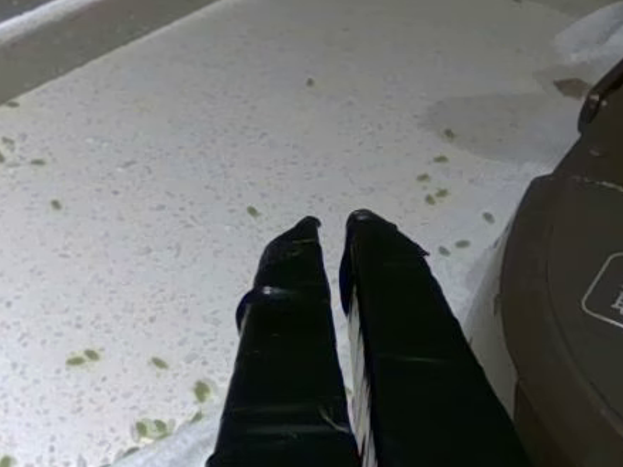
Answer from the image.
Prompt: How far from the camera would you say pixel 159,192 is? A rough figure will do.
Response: 0.52 m

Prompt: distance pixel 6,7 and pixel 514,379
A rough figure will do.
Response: 0.48 m

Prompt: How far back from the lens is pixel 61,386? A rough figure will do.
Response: 0.40 m

